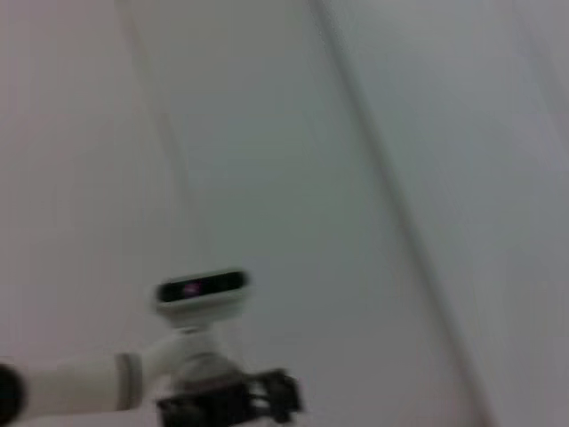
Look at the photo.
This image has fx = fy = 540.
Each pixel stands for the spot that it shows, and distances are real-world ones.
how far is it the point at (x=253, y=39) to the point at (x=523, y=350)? Approx. 26.9 inches.
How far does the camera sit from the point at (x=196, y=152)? Approx. 35.8 inches.
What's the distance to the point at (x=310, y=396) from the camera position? Approx. 34.6 inches.
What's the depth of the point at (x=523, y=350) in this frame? Approx. 31.3 inches.
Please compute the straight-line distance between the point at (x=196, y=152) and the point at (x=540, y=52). Approx. 21.0 inches.
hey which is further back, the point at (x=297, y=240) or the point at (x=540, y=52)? The point at (x=297, y=240).
